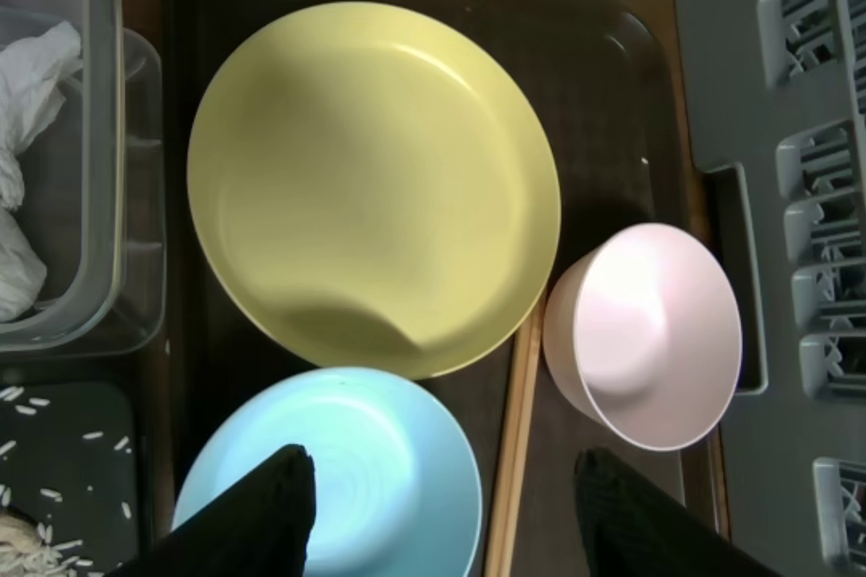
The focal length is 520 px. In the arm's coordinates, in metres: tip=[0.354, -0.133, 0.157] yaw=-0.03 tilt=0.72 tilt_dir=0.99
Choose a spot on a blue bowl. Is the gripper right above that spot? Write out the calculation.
Blue bowl: pixel (398, 486)
Spot straight below the gripper: (295, 405)
Error right in the image ≈ 0.051 m
Error up in the image ≈ -0.040 m
Image right, in the arm's axes = (cos(yaw), sin(yaw)) = (cos(-0.03), sin(-0.03)) = (1.000, -0.030)
Image up, in the arm's axes = (-sin(yaw), cos(yaw)) = (0.030, 1.000)
Move = error right · image right + error up · image up = 0.051 · (1.000, -0.030) + (-0.040) · (0.030, 1.000) = (0.050, -0.042) m
Target = tip + move = (0.354, -0.133) + (0.050, -0.042) = (0.404, -0.175) m
Distance to move = √(0.050² + (-0.042)²) = 0.065 m
Lined up (within 0.02 m)? 0.065 ≥ 0.02, so no
